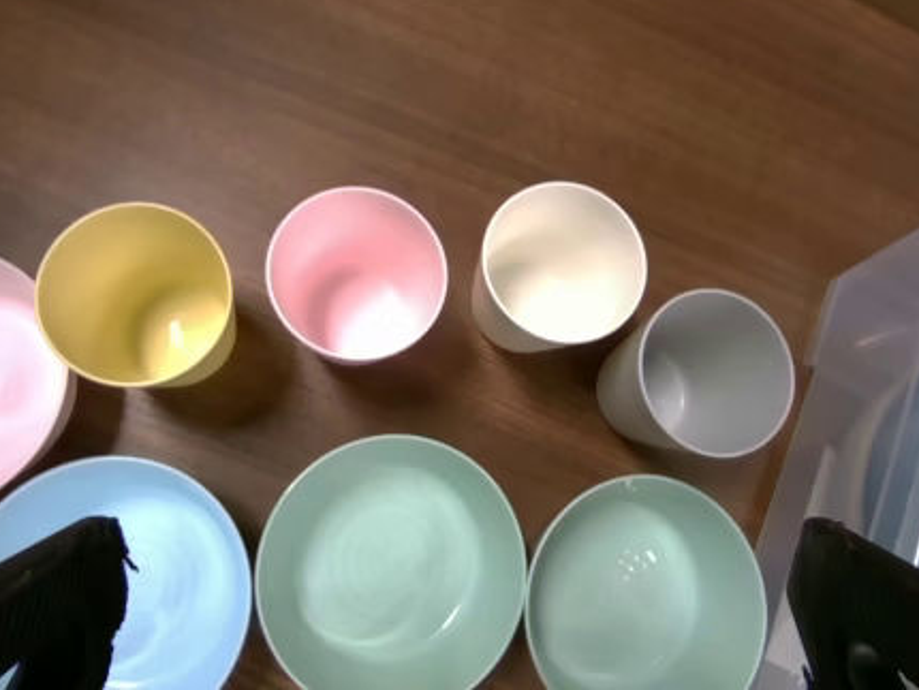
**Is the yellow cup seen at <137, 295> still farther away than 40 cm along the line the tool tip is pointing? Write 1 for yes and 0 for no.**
0

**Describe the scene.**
Several pastel cups and dishes are laid out on a brown wooden surface, seen from above. A translucent plastic container sits at the right edge. Dark gripper fingers show in the lower corners.

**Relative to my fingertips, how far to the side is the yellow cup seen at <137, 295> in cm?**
16.4 cm left

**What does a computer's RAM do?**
Holds data temporarily while in use

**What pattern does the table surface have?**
Wood grain

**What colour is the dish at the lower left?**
The dish at the lower left is light blue.

